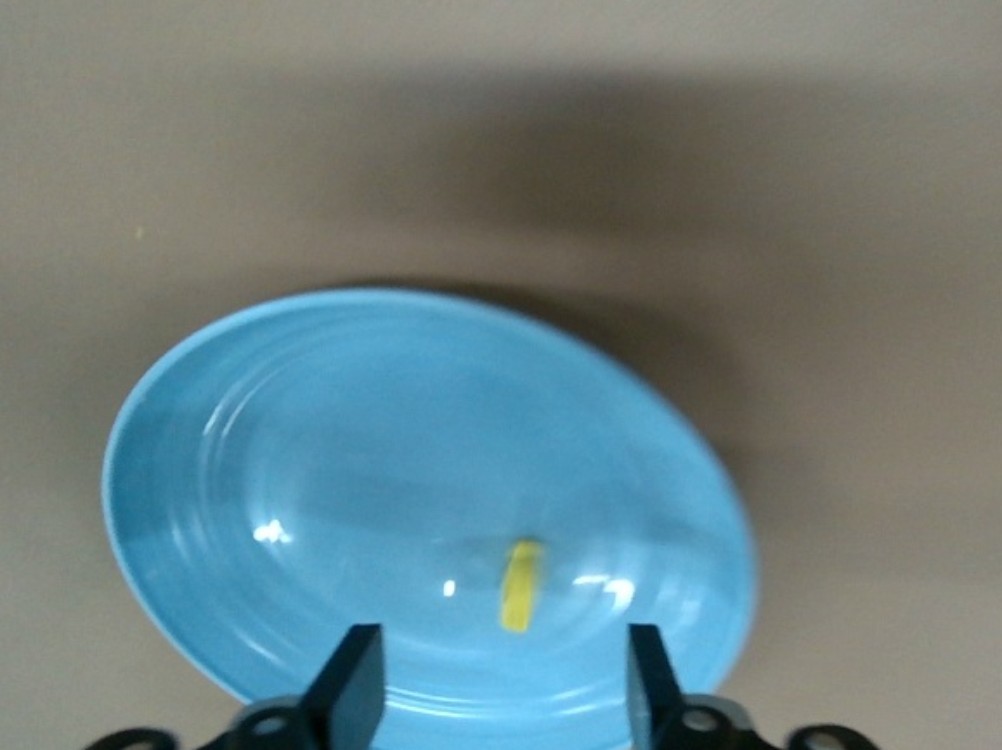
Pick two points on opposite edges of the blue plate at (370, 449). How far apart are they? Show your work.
Physical size ~ 19.1 cm
Opposite edges: (129, 397), (734, 663)
Size in the image = sqrt((734 - 129)**2 + (663 - 397)**2) = 661 px
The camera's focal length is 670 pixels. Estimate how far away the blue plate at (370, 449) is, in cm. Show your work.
Distance = focal length * physical size / size in the image = 670 * 19.1 / 661 = 19.4 cm
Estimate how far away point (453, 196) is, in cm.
16.9
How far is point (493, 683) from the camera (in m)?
0.253
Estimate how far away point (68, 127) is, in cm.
17.0
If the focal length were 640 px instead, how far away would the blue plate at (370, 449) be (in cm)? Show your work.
Distance = focal length * physical size / size in the image = 640 * 19.1 / 661 = 18.5 cm
